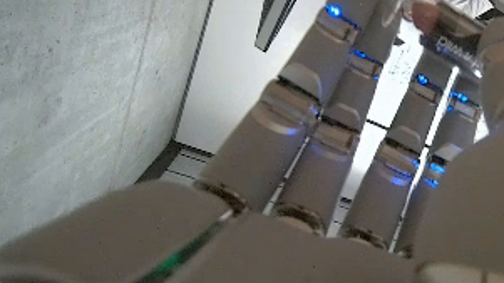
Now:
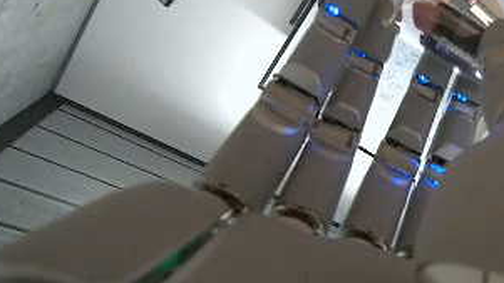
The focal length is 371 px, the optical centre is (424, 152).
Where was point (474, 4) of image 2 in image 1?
out of view
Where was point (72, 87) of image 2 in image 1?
[188, 134]
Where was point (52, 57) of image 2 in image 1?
[171, 111]
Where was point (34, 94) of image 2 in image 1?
[161, 144]
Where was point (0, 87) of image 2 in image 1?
[140, 143]
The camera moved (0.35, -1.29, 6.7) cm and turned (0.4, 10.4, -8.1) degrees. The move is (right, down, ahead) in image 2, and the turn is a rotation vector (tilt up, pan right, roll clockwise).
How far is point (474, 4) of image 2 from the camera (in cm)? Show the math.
Match in image 1: out of view, so can't triangulate
Estimated depth ≈ 111.9 cm
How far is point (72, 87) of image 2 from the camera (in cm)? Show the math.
Match in image 1: (188, 134)
Lens distortion: small, but non-square pixels can throw off triangulation
Estimated depth ≈ 195.5 cm
